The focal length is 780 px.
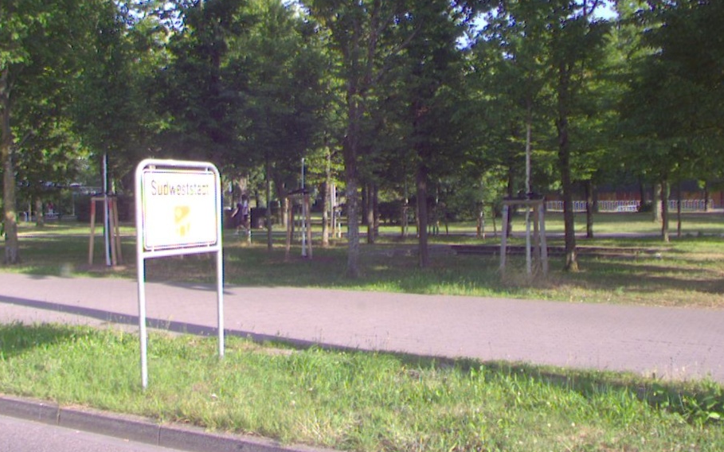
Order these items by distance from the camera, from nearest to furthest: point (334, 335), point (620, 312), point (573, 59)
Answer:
point (334, 335) → point (620, 312) → point (573, 59)

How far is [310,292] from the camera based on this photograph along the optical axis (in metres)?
11.2

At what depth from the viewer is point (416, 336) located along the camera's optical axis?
788 cm

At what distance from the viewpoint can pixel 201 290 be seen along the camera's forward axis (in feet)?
38.0

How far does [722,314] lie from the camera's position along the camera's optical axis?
352 inches

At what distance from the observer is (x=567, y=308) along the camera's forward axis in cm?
955

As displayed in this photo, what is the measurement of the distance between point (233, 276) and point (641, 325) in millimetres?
7436

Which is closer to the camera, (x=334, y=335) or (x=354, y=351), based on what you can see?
(x=354, y=351)

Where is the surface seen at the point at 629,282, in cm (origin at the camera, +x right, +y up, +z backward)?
(409, -84, -1236)

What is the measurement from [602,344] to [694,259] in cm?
1135

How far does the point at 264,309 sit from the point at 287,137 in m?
11.0

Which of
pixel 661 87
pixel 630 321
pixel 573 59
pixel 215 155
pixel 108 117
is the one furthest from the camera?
pixel 108 117

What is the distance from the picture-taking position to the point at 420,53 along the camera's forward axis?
54.5ft

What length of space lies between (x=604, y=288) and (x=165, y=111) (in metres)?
7.92

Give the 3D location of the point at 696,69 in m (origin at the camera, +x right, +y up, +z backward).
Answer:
(4.34, 1.96, -10.51)

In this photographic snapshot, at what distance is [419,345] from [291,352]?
133 centimetres

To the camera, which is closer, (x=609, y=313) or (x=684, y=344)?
(x=684, y=344)

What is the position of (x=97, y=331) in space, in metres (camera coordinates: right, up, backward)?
(-2.82, -1.08, -8.13)

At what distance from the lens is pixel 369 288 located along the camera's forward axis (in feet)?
38.4

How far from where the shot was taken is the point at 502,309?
942 centimetres

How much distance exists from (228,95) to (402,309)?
600 centimetres

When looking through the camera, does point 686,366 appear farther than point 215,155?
No

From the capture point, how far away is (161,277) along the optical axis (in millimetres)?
13885
